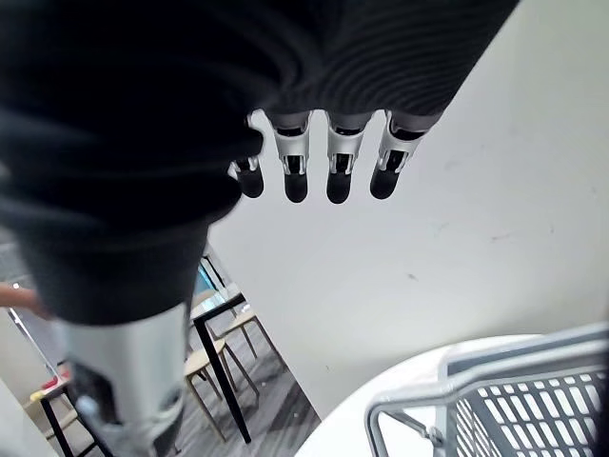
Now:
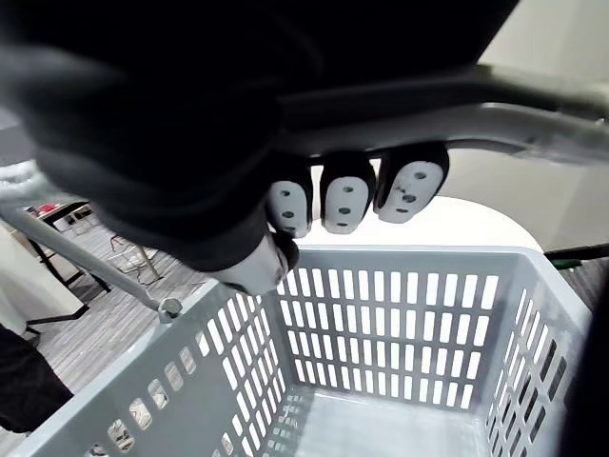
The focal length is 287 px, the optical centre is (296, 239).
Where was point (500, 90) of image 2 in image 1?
moved
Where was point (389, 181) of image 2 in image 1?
on the gripper
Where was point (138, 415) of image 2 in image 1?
out of view
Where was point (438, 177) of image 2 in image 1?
moved
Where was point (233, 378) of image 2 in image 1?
out of view
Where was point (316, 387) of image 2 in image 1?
out of view
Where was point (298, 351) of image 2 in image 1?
out of view
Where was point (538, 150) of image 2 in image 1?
moved
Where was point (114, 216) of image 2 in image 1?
on the gripper
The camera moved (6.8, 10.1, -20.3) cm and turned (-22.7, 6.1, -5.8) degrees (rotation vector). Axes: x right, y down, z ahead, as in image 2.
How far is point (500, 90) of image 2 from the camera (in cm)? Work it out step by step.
Same point in image 1: it moved, so can't triangulate
Estimated depth ~ 5.9 cm
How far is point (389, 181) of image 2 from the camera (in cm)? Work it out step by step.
Same point in image 1: it moves with the camera, so can't triangulate
Estimated depth ~ 8.2 cm
